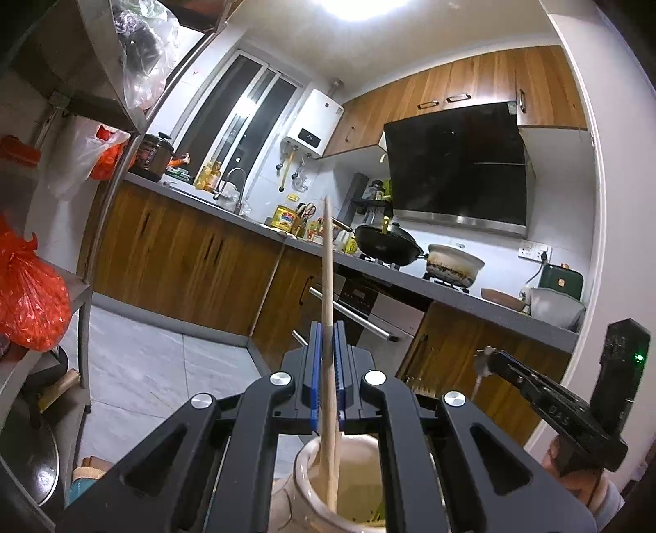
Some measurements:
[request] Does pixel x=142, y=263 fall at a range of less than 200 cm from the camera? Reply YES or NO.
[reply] YES.
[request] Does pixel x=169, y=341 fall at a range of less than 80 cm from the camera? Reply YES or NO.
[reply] NO.
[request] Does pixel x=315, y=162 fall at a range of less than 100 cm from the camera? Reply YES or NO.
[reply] NO.
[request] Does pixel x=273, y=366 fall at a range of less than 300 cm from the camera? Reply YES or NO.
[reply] YES.
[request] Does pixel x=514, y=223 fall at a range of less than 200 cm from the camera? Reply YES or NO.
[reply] YES.
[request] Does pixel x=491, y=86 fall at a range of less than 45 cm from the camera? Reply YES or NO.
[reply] NO.
